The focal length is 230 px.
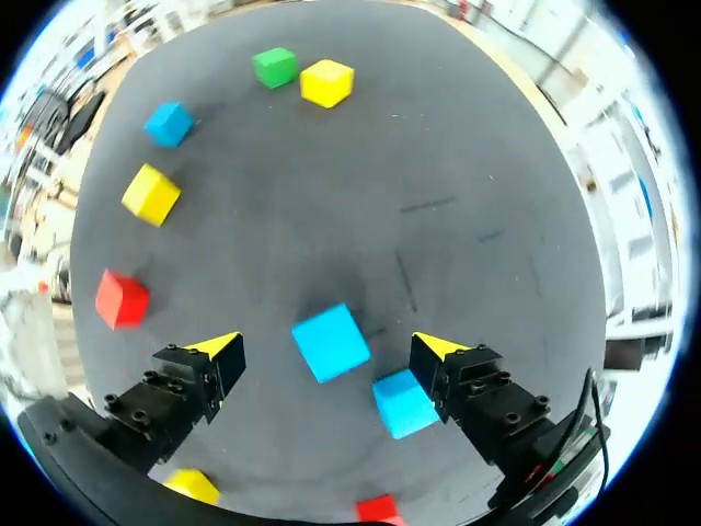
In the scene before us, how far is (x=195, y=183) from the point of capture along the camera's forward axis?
0.490 ft

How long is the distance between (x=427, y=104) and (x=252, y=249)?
0.673ft

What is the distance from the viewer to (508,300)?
0.475 ft

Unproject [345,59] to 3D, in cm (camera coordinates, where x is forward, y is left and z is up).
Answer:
(18.6, -1.1, 21.5)

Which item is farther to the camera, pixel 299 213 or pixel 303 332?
pixel 299 213

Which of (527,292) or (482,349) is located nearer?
(482,349)

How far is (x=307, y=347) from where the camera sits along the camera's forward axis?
106 mm

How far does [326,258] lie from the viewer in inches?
5.66

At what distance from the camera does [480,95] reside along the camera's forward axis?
191mm

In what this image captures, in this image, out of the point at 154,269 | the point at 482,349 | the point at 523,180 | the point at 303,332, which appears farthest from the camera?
the point at 523,180

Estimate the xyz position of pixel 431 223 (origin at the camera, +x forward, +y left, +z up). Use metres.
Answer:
(0.153, -0.067, 0.023)

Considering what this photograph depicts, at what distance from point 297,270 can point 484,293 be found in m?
0.135

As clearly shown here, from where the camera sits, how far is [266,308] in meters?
0.135

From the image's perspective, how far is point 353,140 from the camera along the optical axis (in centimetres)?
16.2

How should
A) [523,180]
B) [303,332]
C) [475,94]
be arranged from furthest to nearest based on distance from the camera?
[475,94], [523,180], [303,332]

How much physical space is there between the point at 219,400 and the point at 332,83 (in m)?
0.211

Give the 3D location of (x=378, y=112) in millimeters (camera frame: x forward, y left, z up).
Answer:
(170, -37, 124)

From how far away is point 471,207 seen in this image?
6.20 inches

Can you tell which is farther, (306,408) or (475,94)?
(475,94)

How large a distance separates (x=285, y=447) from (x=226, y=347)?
9.8cm

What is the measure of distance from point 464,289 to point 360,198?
0.320 feet

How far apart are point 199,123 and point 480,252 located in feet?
0.864

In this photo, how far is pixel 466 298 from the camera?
0.143 metres
